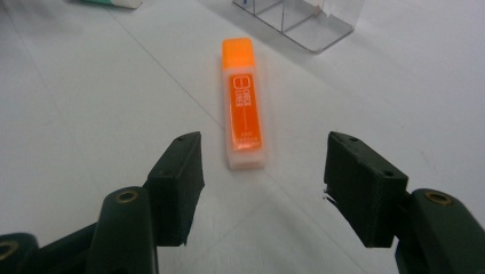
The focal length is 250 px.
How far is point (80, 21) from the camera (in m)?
0.28
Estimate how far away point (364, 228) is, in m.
0.07
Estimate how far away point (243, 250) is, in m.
0.14
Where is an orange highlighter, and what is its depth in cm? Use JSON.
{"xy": [245, 145], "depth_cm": 15.9}
